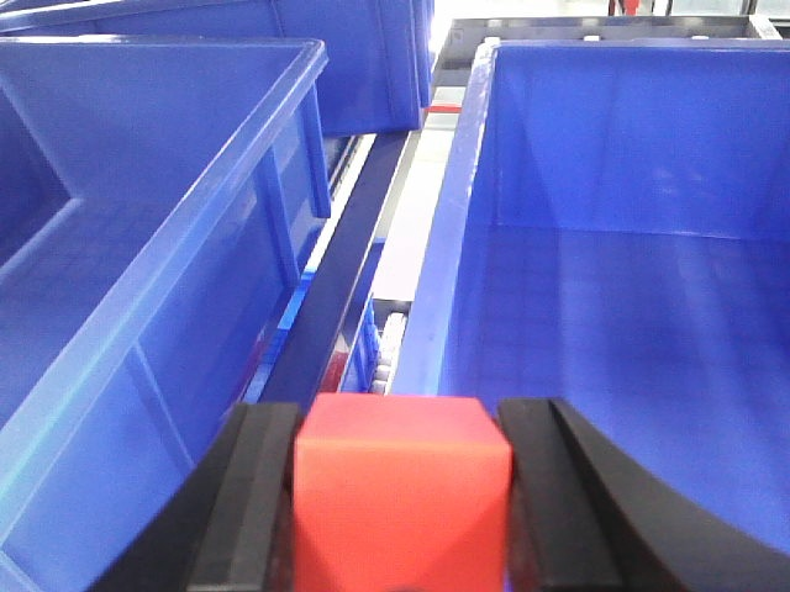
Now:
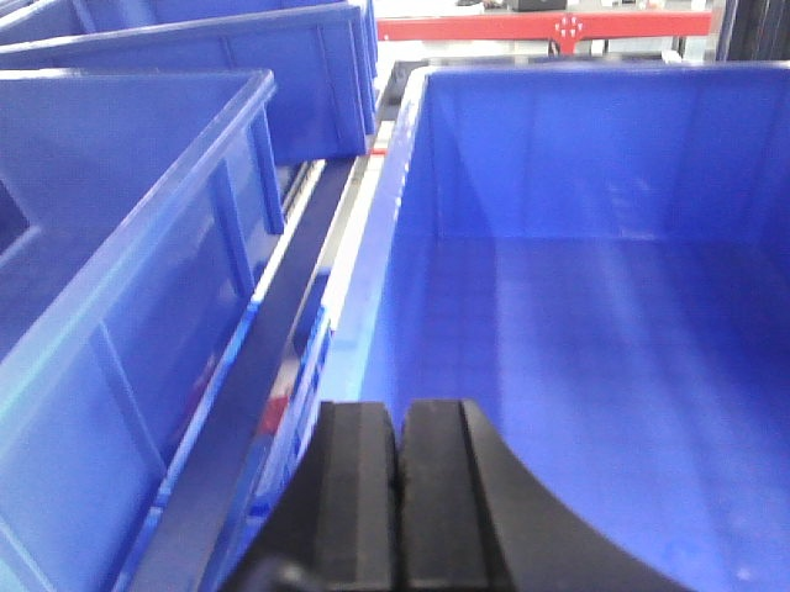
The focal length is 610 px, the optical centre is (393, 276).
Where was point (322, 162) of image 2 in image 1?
[373, 135]
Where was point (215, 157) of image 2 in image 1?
[263, 145]
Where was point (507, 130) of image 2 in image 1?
[582, 112]
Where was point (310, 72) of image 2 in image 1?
[363, 39]
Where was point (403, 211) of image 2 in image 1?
[468, 217]
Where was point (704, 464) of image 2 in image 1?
out of view
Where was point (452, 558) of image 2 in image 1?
on the gripper
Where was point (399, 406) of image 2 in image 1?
hidden
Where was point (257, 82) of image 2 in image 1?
[308, 55]
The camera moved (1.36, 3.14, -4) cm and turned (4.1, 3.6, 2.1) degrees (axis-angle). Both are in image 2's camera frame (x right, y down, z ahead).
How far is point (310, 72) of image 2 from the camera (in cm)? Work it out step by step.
In image 1: (363, 39)
Lens distortion: small
Corrected for the turn = (363, 39) rotated by (-4.1, -3.6, -2.1) degrees = (318, 89)
Shift in y = 89 - 72 = 17 px
Pixels from centre = 89 - 276 = -187 px
Depth = (focal length × move down - pixels from centre × move ahead) / shift = (610 × 3.14 - (-187) × (-4)) / 17 = (1915.4 - 748) / 17 = 1167.4 / 17 = 68.7 cm
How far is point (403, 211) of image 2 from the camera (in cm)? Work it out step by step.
In image 1: (468, 217)
Lens distortion: small
Corrected for the turn = (468, 217) rotated by (-4.1, -3.6, -2.1) degrees = (428, 259)
Shift in y = 259 - 211 = 48 px
Pixels from centre = 259 - 276 = -17 px
Depth = (focal length × move down - pixels from centre × move ahead) / shift = (610 × 3.14 - (-17) × (-4)) / 48 = (1915.4 - 68) / 48 = 1847.4 / 48 = 38.5 cm
